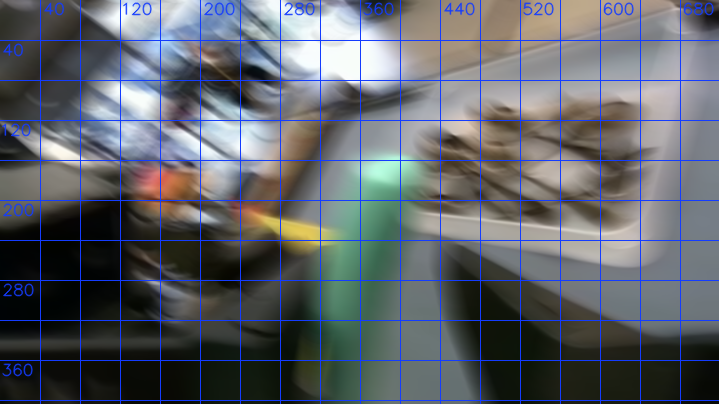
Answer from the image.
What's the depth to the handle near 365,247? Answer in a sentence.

Relative to the camera, the handle near 365,247 sits at a depth of 0.09 m.

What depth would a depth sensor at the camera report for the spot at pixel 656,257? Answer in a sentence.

The estimated depth of the spot at pixel 656,257 from the camera is 0.25 m.

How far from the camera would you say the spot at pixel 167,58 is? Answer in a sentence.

The spot at pixel 167,58 sits 3.79 m from the camera.

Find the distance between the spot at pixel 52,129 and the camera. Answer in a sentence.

From where the picture was taken, the spot at pixel 52,129 is about 3.45 m away.

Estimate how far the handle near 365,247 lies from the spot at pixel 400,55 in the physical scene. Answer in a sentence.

The vector from the spot at pixel 400,55 to the handle near 365,247 has a length of 3.06 m.

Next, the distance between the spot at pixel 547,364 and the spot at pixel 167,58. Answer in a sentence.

The 3D distance between the spot at pixel 547,364 and the spot at pixel 167,58 comes to 4.50 m.

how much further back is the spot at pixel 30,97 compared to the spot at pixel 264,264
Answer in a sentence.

Subtracting the depth of the spot at pixel 264,264 from that of the spot at pixel 30,97 gives 3.20 m.

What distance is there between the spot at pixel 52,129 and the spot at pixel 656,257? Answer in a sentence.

The real-world distance between the spot at pixel 52,129 and the spot at pixel 656,257 is approximately 4.54 m.

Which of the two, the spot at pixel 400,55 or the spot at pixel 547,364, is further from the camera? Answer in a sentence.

Between the spot at pixel 400,55 and the spot at pixel 547,364, the one lying at greater depth is the spot at pixel 400,55.

